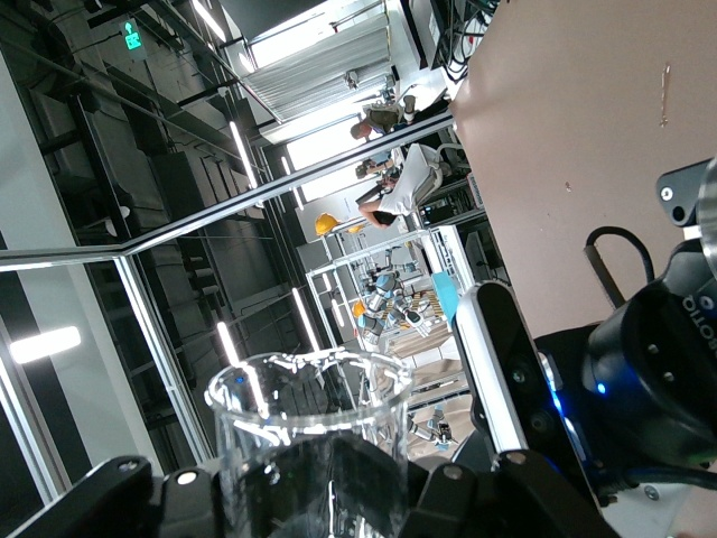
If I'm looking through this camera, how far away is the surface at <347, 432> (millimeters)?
92 millimeters.
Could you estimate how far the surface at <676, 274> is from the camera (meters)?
0.204 meters from the camera.
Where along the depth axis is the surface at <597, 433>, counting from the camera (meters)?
That's 0.226 meters.
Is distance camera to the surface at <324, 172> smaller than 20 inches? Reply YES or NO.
NO.
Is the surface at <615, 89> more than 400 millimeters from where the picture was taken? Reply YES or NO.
YES.
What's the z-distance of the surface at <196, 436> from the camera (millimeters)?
Around 1418 millimeters.
